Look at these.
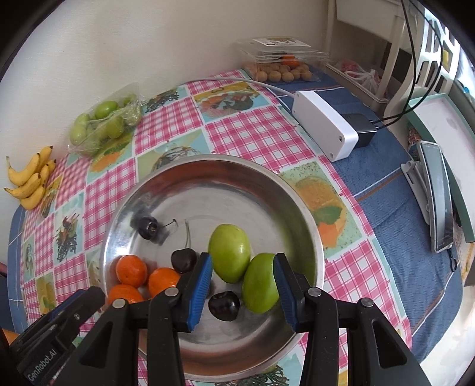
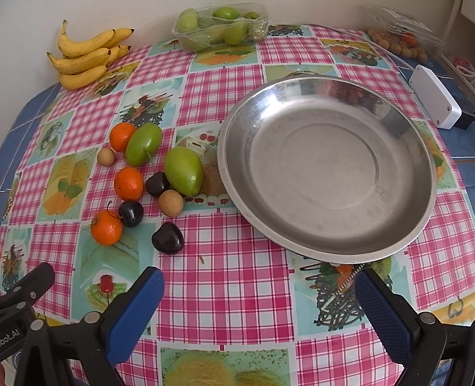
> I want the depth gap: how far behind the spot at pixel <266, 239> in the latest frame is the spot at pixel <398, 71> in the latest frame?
0.100 metres
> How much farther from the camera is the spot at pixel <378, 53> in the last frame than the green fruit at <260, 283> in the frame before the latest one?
0.199 metres
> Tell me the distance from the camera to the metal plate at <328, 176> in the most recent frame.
0.225 metres
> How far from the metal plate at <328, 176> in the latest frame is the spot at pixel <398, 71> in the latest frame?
0.301 metres
